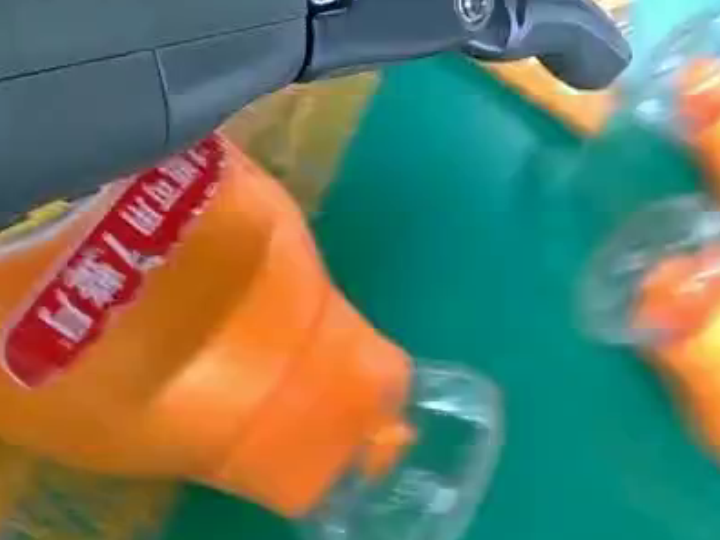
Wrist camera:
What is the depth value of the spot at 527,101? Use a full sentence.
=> Looking through the camera, the spot at 527,101 is about 32.5 cm away.
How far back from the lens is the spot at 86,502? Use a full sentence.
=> The estimated depth of the spot at 86,502 from the camera is 18.5 cm.
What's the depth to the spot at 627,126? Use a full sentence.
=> The spot at 627,126 sits 35.4 cm from the camera.
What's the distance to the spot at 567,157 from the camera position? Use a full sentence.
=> The estimated depth of the spot at 567,157 from the camera is 32.5 cm.
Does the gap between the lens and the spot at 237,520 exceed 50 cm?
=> No
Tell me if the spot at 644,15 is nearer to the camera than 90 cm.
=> Yes
